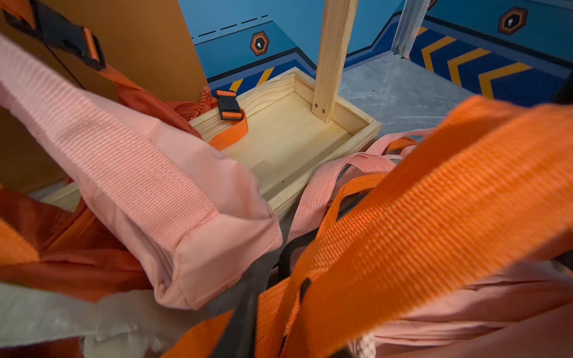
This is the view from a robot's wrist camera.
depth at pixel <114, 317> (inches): 4.9
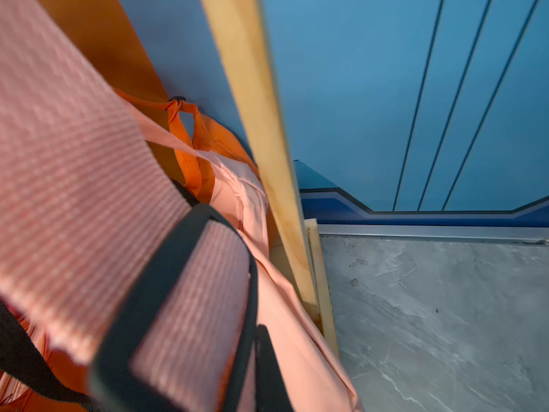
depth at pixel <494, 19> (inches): 9.4
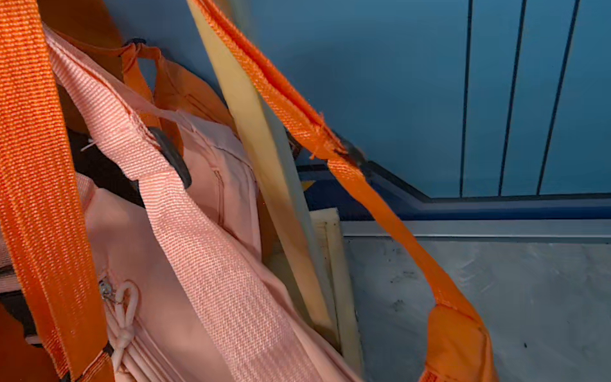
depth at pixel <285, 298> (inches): 8.8
